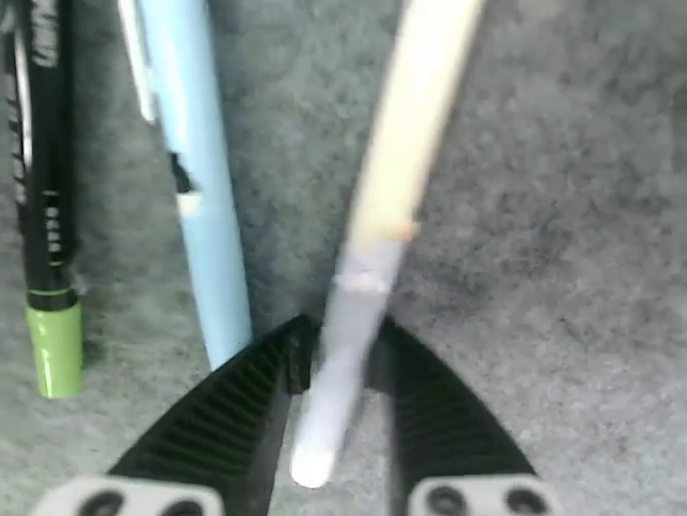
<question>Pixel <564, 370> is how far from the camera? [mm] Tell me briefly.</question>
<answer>Depth: 132 millimeters.</answer>
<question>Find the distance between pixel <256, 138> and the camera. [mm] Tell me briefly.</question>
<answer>103 millimeters, roughly.</answer>
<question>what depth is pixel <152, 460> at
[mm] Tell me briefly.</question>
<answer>Maybe 82 millimeters.</answer>
